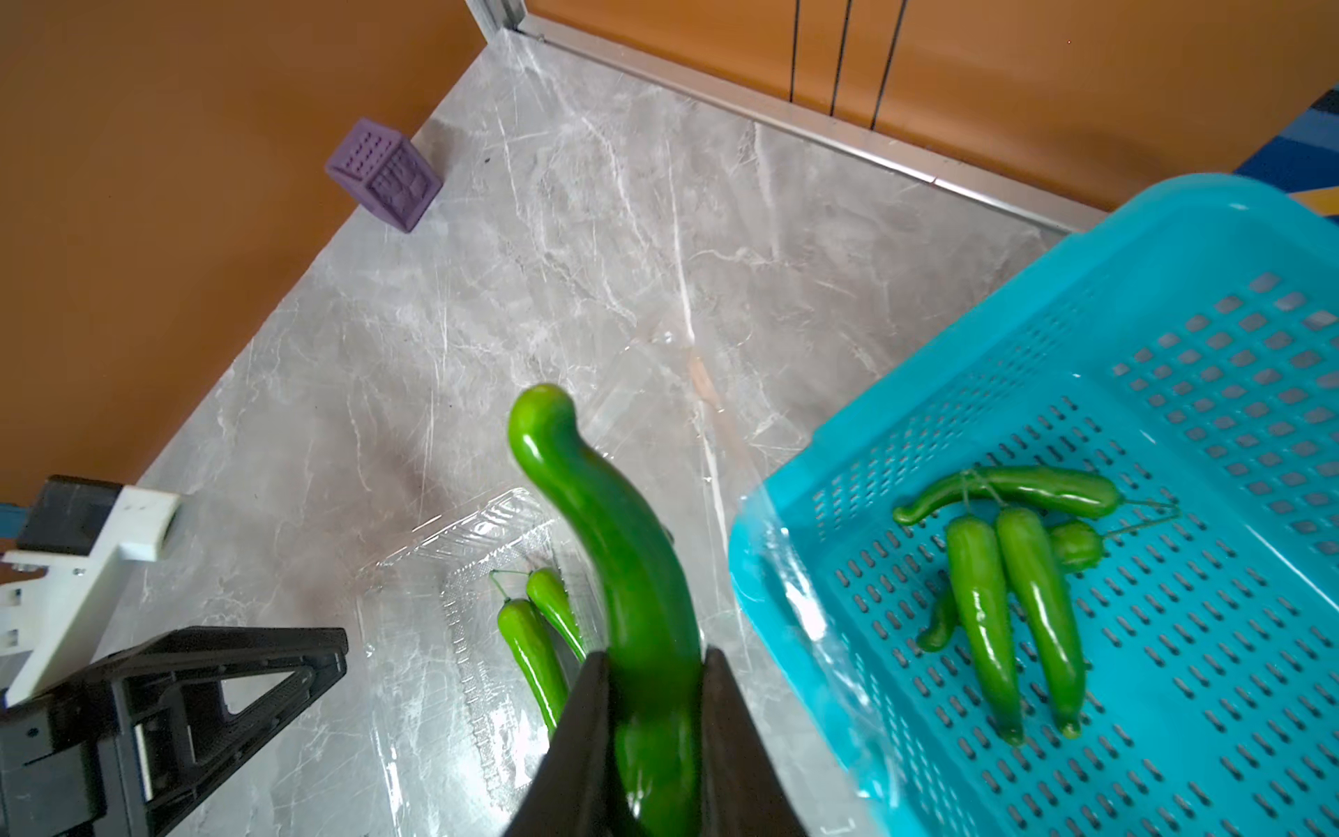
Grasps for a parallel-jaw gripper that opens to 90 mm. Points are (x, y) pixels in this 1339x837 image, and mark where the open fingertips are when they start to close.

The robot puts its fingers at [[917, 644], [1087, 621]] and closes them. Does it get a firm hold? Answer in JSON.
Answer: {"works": true}

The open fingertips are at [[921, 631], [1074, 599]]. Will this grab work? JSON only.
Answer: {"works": true}

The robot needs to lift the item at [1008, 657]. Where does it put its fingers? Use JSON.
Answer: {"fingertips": [[907, 615], [1082, 601]]}

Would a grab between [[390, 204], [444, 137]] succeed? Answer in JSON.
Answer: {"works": false, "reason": "finger_hits_object"}

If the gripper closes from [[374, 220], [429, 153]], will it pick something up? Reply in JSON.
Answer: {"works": true}

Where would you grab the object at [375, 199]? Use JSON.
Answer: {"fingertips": [[358, 219], [423, 144]]}

